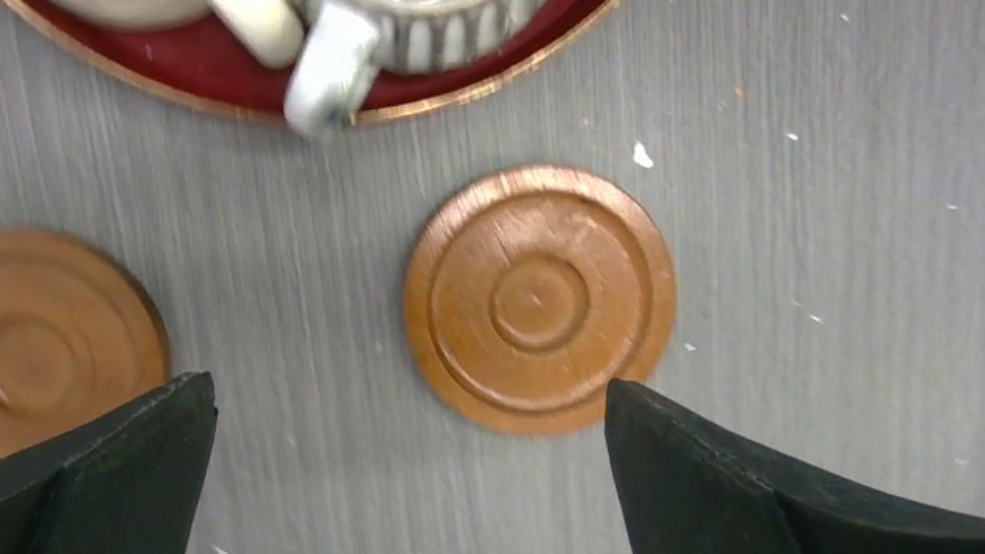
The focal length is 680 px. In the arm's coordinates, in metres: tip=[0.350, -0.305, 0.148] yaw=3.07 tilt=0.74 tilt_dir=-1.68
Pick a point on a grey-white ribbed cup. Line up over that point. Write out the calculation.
Grey-white ribbed cup: pixel (398, 25)
Spot straight below the gripper: (403, 317)
Offset right in the picture ≈ -0.002 m
Offset up in the picture ≈ 0.093 m
Picture right, in the arm's axes = (cos(yaw), sin(yaw)) = (cos(3.07), sin(3.07)) = (-0.997, 0.072)
Picture up, in the arm's axes = (-sin(yaw), cos(yaw)) = (-0.072, -0.997)
Move = offset right × picture right + offset up × picture up = -0.002 × (-0.997, 0.072) + 0.093 × (-0.072, -0.997) = (-0.005, -0.093) m
Target = tip + move = (0.350, -0.305) + (-0.005, -0.093) = (0.345, -0.398) m
Length of the move = √((-0.005)² + (-0.093)²) = 0.093 m
Already lined up (within 0.02 m)? 0.093 ≥ 0.02, so no
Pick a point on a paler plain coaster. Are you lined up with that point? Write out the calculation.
Paler plain coaster: pixel (21, 334)
Spot straight below the gripper: (403, 317)
Offset right in the picture ≈ -0.150 m
Offset up in the picture ≈ -0.005 m
Picture right, in the arm's axes = (cos(yaw), sin(yaw)) = (cos(3.07), sin(3.07)) = (-0.997, 0.072)
Picture up, in the arm's axes = (-sin(yaw), cos(yaw)) = (-0.072, -0.997)
Move = offset right × picture right + offset up × picture up = -0.150 × (-0.997, 0.072) + (-0.005) × (-0.072, -0.997) = (0.150, -0.006) m
Target = tip + move = (0.350, -0.305) + (0.150, -0.006) = (0.500, -0.311) m
Length of the move = √(0.150² + (-0.006)²) = 0.150 m
Lined up (within 0.02 m)? 0.150 ≥ 0.02, so no
